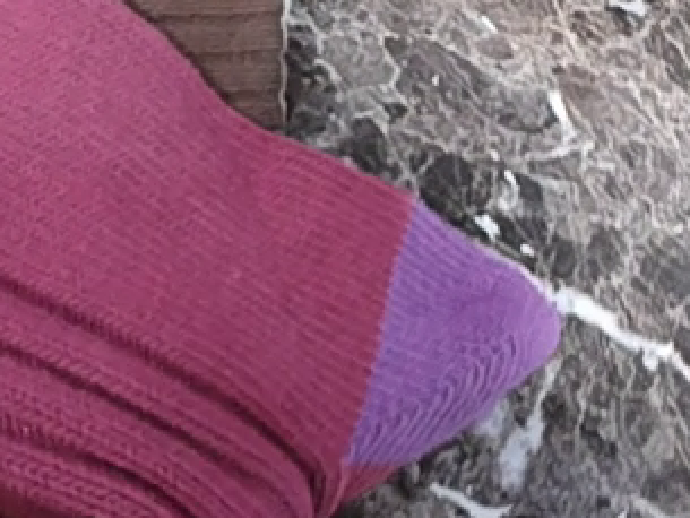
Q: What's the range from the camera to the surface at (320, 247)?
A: 4.5in
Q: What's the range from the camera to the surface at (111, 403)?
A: 3.7in
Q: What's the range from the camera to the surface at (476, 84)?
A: 6.2in
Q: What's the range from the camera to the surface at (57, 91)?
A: 3.9in
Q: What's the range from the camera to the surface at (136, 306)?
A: 3.9in
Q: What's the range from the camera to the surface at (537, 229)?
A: 6.2in
